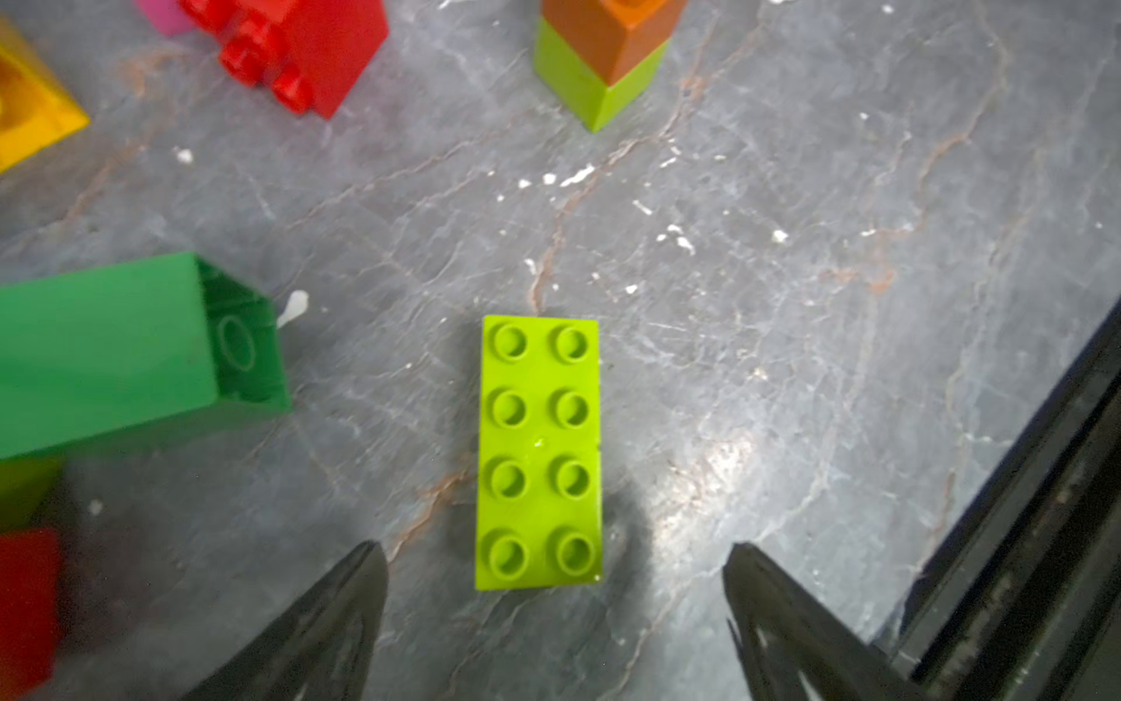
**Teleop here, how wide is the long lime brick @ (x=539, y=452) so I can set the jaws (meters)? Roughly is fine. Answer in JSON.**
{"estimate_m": 0.03}

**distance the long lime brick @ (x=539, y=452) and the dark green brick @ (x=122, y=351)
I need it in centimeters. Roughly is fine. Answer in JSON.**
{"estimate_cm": 9}

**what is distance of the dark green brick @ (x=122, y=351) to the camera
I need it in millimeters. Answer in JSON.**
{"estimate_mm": 78}

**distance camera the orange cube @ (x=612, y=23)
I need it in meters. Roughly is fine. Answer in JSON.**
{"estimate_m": 0.11}

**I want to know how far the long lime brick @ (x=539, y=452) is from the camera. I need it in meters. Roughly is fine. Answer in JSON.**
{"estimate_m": 0.10}

